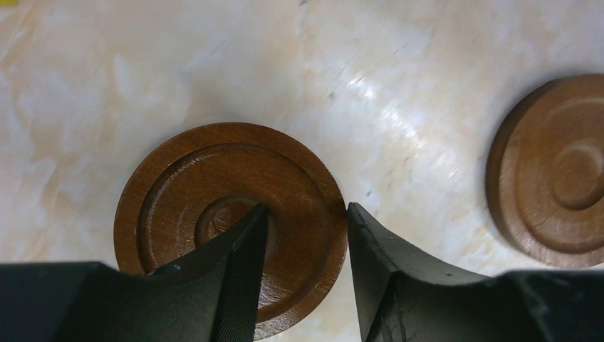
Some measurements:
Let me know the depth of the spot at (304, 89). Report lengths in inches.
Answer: 6.0 inches
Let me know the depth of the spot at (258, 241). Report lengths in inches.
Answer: 4.7 inches
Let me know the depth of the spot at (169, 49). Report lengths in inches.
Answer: 5.6 inches
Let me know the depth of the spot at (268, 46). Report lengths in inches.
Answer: 5.8 inches
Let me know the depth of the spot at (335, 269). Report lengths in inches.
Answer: 6.1 inches
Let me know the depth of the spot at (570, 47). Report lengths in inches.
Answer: 6.7 inches
